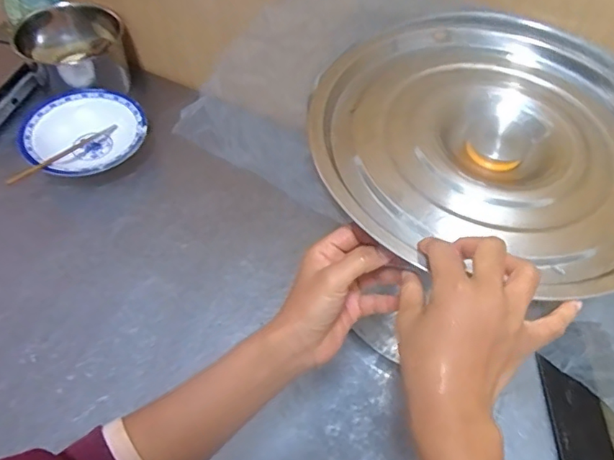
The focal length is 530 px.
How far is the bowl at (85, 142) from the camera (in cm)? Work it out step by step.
Edges: (17, 139), (148, 126)
True size ≈ 19.8 cm
Size in the image = √((148 - 17)² + (139 - 126)²) = 132 px
Distance from the camera = focal length × true size / size in the image = 530 × 19.8 / 132 = 79.5 cm
